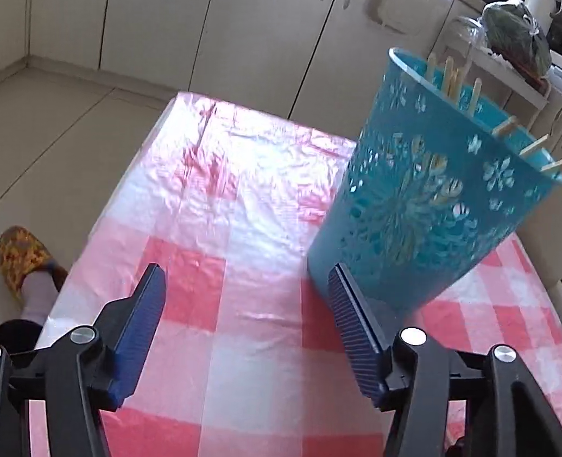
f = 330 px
Prompt: Could you estimate how far the spot at pixel (35, 370) is from the camera? Don't use digits.
Response: sixty-two millimetres

Prompt: How far back from the lens is the spot at pixel (71, 142)? Don't use digits.
Response: eight hundred twenty-five millimetres

Prompt: Which is farther out, the spot at pixel (202, 13) or the spot at pixel (138, 161)?
Response: the spot at pixel (202, 13)

Prompt: Tell me the distance from the viewpoint to the spot at pixel (376, 444). Don't use digits.
Response: one hundred sixty-six millimetres

Prompt: i need the depth for the spot at pixel (182, 49)
Don't use digits.
Response: nine hundred fifty-seven millimetres

Prompt: How far is the spot at pixel (117, 83) from the spot at pixel (138, 161)? Don't use digits.
Response: one thousand fifty-two millimetres

Prompt: Using depth, how far is the spot at pixel (202, 13) from the spot at pixel (376, 444)? Don't use digits.
Response: one thousand one hundred six millimetres

Prompt: how far is the spot at pixel (71, 142) from the spot at pixel (35, 370) in real life
Don't use digits.
Response: nine hundred eighty-five millimetres

